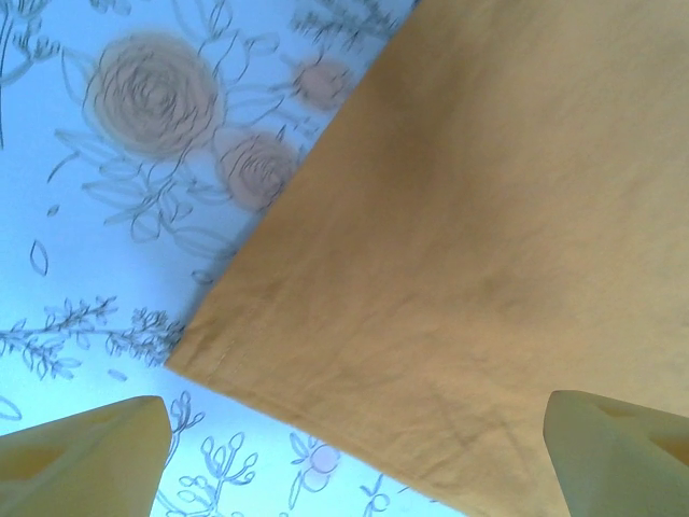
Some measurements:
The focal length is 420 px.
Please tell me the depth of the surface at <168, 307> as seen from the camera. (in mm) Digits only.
136
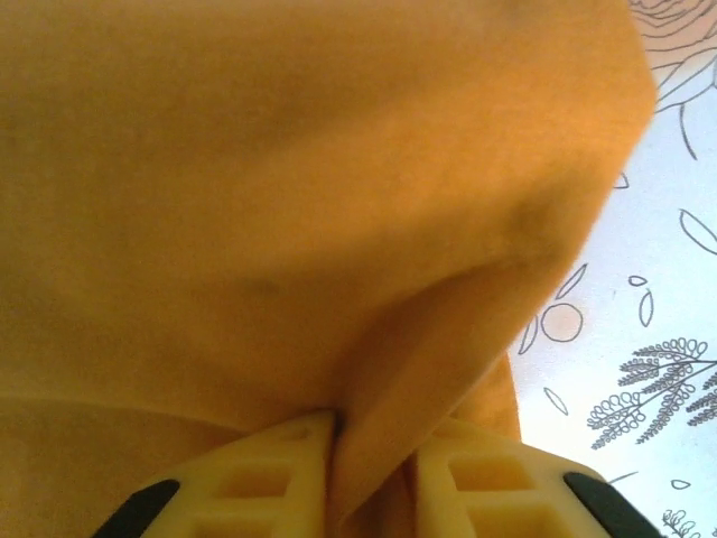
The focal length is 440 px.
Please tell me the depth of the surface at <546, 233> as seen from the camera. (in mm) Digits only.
84
